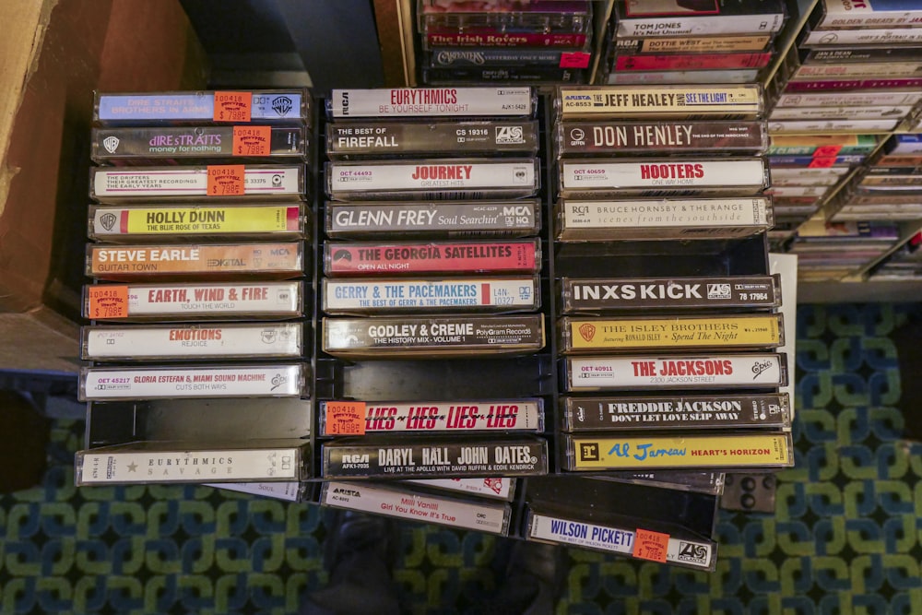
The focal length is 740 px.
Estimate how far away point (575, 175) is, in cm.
35.3
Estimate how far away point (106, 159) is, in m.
0.35
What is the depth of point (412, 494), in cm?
43.1
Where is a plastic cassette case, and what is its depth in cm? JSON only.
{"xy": [193, 462], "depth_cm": 34.4}
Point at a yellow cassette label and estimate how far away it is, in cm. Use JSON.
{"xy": [680, 452], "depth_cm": 34.9}
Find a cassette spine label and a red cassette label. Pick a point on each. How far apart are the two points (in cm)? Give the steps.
Cassette spine label: at (678, 413), depth ≈ 35.0 cm
Red cassette label: at (431, 258), depth ≈ 35.6 cm
Difference across the image ≈ 13.7 cm
Depth difference = 35.6 - 35.0 = 0.6 cm
Straight-line distance = sqrt(difference across the image^2 + depth difference^2) = sqrt(13.7^2 + 0.6^2) = 13.7 cm
